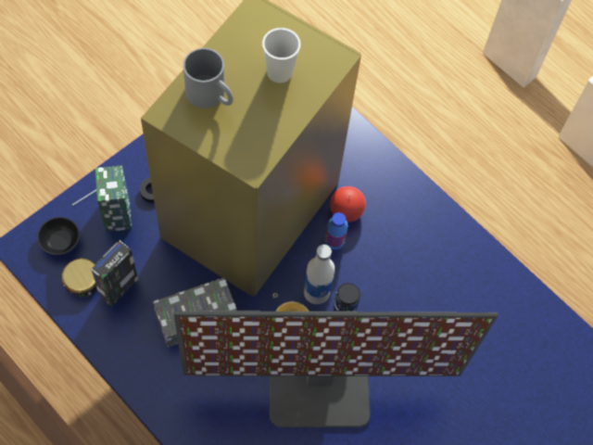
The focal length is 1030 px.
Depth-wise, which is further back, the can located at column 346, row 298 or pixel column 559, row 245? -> Pixel column 559, row 245.
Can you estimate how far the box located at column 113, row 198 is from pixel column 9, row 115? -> 128 cm.
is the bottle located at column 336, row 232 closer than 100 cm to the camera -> No.
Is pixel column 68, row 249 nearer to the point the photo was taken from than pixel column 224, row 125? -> No.
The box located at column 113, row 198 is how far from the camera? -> 230 cm.
